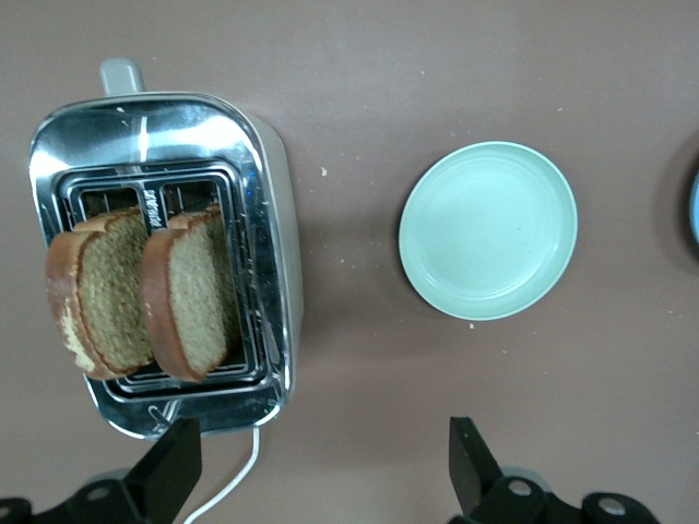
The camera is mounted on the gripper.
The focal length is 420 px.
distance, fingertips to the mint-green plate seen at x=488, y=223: 0.373 meters
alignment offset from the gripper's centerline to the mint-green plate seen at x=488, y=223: right 0.164 meters and up 0.083 meters
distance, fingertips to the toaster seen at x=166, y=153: 0.199 meters
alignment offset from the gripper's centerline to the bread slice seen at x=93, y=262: left 0.148 meters and up 0.057 meters
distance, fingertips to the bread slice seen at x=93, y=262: 0.185 meters
